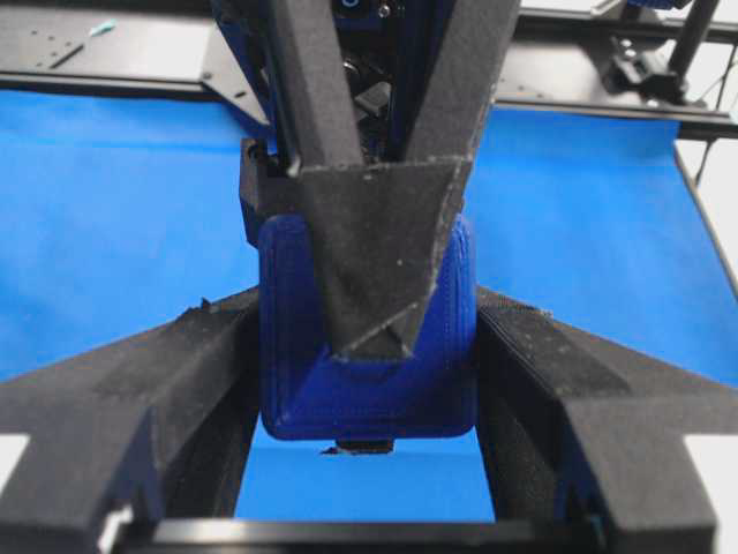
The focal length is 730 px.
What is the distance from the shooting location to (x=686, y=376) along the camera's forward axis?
0.331ft

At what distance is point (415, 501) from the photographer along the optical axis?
41.6cm

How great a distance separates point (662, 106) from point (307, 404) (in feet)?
2.08

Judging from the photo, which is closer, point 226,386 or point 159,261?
point 226,386

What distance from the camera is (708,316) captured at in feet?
1.71

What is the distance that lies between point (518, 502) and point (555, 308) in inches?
16.14

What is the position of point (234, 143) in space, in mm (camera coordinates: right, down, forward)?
(-98, -104, 595)

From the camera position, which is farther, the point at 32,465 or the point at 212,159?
the point at 212,159

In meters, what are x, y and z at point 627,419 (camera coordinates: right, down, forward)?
(0.032, 0.017, 0.086)

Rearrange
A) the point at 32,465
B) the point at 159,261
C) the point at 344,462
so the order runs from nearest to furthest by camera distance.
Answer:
1. the point at 32,465
2. the point at 344,462
3. the point at 159,261

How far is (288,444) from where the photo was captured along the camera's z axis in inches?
17.06

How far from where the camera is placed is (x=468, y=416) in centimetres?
12.8

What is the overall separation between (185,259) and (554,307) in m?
0.26

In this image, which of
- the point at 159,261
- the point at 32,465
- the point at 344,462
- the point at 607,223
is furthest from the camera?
the point at 607,223

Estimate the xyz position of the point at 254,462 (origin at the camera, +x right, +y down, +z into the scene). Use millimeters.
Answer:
(-59, 110, 424)

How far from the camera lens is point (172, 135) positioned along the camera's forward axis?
596 mm

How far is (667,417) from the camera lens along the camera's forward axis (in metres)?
0.09

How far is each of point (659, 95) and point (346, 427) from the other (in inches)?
26.54

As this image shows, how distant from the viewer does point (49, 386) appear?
0.10 m

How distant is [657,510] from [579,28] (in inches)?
30.09

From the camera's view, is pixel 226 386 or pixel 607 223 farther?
pixel 607 223

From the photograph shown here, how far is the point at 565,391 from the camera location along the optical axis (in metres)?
0.09

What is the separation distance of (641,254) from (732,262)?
0.229ft
